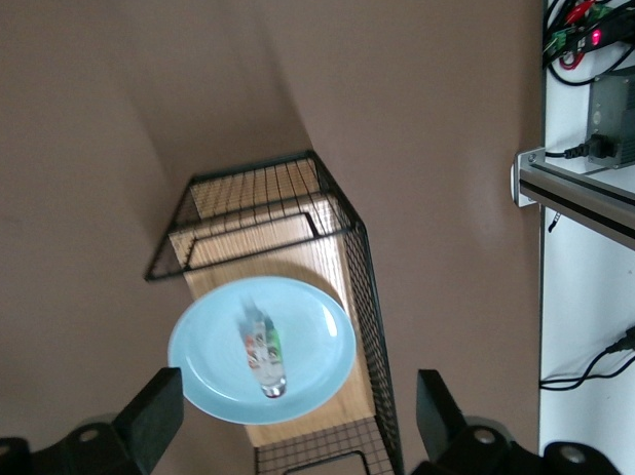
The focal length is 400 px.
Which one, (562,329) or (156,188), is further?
(562,329)

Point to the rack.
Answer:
(332, 237)

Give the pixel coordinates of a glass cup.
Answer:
[261,351]

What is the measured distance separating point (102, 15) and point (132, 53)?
42 millimetres

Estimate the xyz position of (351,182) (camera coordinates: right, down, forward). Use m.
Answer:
(0.046, -0.073, 0.527)

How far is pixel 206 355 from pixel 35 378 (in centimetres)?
34.6

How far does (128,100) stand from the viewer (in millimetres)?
450

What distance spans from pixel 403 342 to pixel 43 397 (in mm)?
553

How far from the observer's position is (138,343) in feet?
1.891

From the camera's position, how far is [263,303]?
15.17 inches

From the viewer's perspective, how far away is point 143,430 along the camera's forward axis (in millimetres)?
119

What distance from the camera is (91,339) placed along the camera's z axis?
1.848ft

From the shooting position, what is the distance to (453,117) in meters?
0.512

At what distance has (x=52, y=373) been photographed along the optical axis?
0.576m

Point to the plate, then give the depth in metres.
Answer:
(316,339), 0.408 metres

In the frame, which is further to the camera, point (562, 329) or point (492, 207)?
point (562, 329)

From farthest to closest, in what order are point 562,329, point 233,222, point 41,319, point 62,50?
point 562,329
point 41,319
point 62,50
point 233,222

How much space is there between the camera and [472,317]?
64.9cm

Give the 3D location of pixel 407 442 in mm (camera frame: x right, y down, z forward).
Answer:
(171, 391, 747)

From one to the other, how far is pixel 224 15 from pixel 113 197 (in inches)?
9.82
